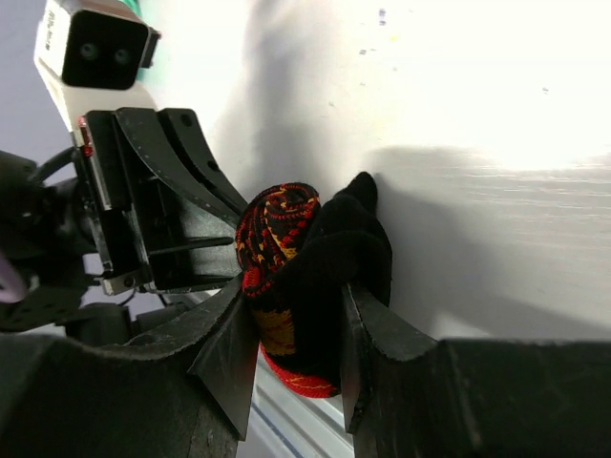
**Question:** From the camera, how far is the point at 516,143?
**Answer:** The point at 516,143 sits 114 millimeters from the camera.

**Question:** Does the gap between the lens and the point at 479,175 exceed 200 millimeters? (yes/no)
**Answer:** No.

**Question:** Now find how far the point at 262,243 is from the point at 516,143.
**Answer:** The point at 516,143 and the point at 262,243 sit about 90 millimeters from each other.

**Question:** Relative to the camera, is the point at 385,118 nearer than the point at 260,147? (yes/no)
**Answer:** Yes.

